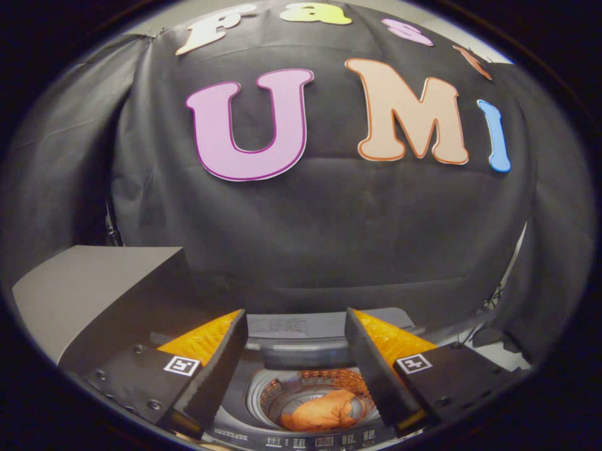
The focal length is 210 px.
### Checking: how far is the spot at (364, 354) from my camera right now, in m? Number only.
0.091

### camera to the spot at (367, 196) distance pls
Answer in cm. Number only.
45.2

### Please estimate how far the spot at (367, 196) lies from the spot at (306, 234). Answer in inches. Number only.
7.0

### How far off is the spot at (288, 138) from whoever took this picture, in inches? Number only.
16.0

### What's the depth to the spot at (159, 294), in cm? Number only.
20.4

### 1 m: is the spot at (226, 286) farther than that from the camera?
No.

